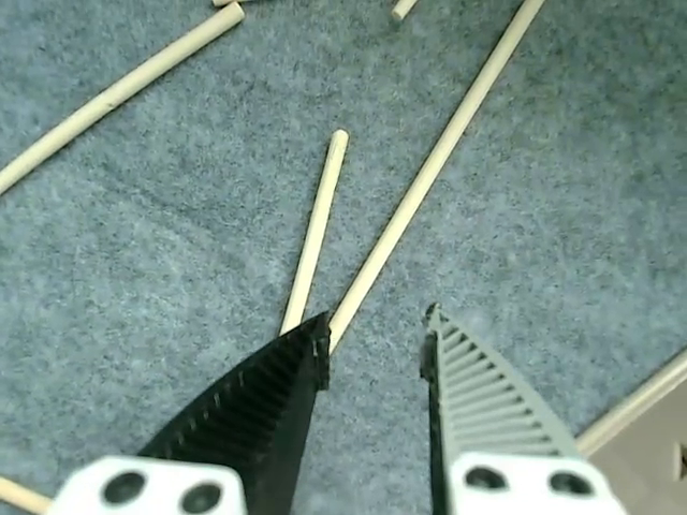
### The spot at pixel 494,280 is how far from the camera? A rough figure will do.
About 16 cm

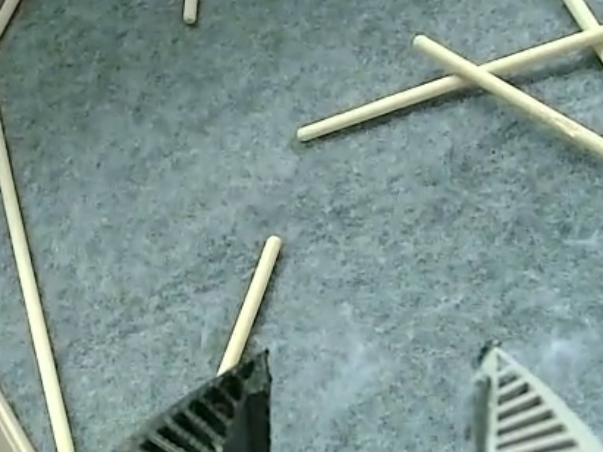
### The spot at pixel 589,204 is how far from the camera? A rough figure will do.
About 23 cm

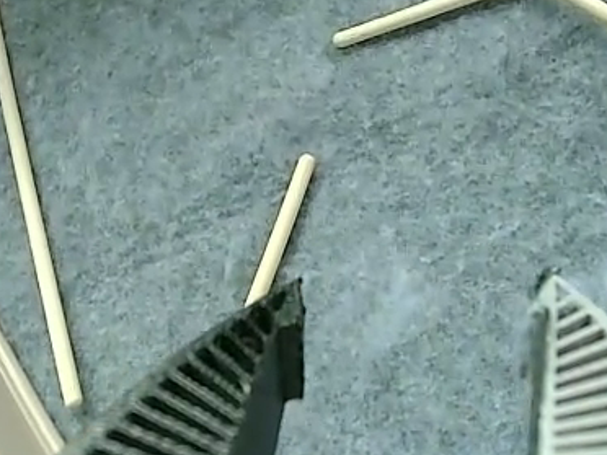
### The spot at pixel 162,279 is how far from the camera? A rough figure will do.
About 24 cm

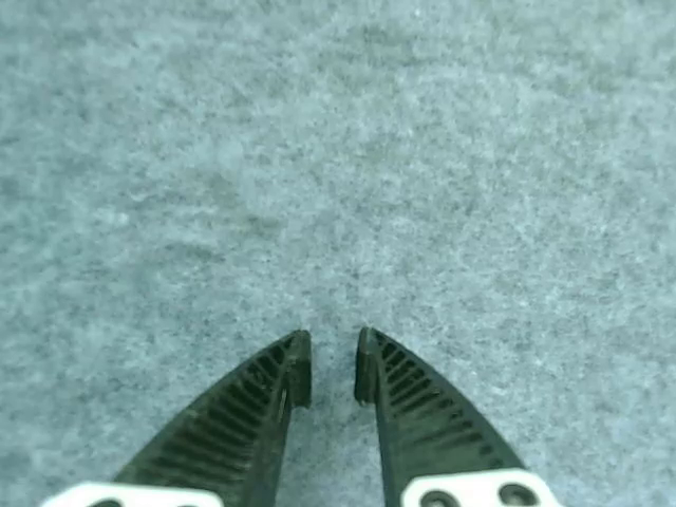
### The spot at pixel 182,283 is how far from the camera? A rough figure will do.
About 16 cm

